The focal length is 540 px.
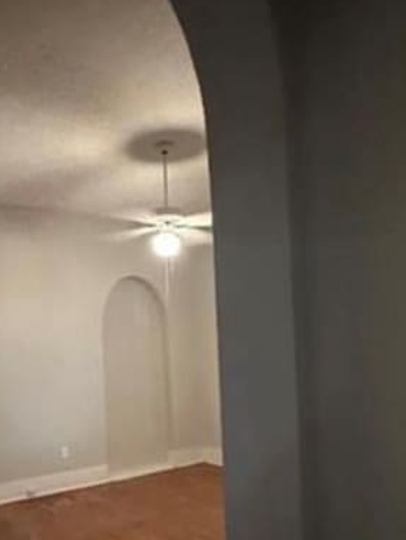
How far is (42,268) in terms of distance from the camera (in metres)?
5.12

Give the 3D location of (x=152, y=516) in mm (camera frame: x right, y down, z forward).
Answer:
(-420, 2079, 4267)

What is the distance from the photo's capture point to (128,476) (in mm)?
5698

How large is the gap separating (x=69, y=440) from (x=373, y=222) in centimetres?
515

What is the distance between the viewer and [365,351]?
0.70 m

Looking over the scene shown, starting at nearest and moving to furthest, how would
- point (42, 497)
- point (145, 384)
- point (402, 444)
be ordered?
point (402, 444) → point (42, 497) → point (145, 384)

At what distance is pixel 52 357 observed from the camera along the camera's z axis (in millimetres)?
5178

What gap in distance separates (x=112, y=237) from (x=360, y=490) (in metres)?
5.06

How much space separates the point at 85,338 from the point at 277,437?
489 centimetres

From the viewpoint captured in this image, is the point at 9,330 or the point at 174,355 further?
the point at 174,355

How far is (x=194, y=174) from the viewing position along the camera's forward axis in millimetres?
4353

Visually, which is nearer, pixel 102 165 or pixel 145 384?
pixel 102 165

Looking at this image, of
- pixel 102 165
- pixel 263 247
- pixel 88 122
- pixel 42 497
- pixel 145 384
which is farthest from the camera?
pixel 145 384

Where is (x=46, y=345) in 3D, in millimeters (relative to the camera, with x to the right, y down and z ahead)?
(-1565, 771, 5144)

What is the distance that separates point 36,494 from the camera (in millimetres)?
4844

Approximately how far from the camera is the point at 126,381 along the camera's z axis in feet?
19.4

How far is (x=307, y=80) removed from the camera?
81cm

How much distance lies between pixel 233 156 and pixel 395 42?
0.81 ft

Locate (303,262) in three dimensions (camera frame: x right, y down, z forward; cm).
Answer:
(13, 0, 77)

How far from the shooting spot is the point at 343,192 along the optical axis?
76cm

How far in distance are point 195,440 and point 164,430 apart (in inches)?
21.3

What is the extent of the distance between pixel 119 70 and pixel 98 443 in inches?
157
